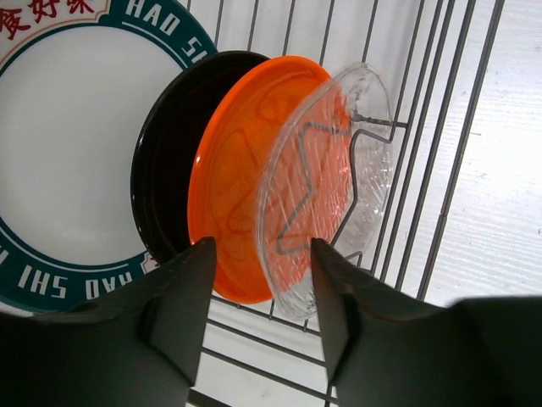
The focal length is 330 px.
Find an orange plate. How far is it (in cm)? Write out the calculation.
Pixel: (249, 118)
Edge pixels: (216, 291), (278, 57)
Apparent size = √((278 - 216)² + (291 - 57)²) = 242 px
True size ≈ 12.7 cm
Distance from the camera = focal length · true size / apparent size = 330 · 12.7 / 242 = 17.3 cm
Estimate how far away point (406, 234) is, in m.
0.258
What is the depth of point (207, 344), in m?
0.329
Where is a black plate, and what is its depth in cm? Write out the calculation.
Pixel: (179, 116)
Edge pixels: (143, 240), (222, 53)
Apparent size = √((222 - 143)² + (240 - 53)²) = 203 px
True size ≈ 10.7 cm
Distance from the camera = focal length · true size / apparent size = 330 · 10.7 / 203 = 17.4 cm
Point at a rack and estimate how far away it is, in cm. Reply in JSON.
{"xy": [441, 25], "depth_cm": 23.5}
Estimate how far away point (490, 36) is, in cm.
22.7
